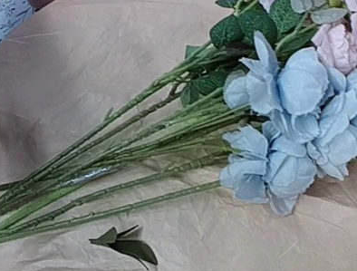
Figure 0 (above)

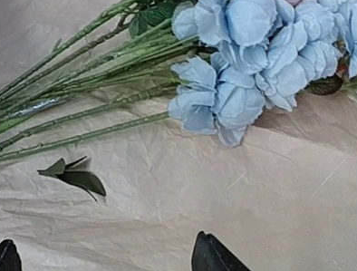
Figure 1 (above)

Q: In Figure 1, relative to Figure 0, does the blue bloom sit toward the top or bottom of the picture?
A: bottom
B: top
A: B
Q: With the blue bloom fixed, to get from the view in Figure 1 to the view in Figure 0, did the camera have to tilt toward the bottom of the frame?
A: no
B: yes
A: A
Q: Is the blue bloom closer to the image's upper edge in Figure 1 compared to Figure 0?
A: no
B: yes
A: B
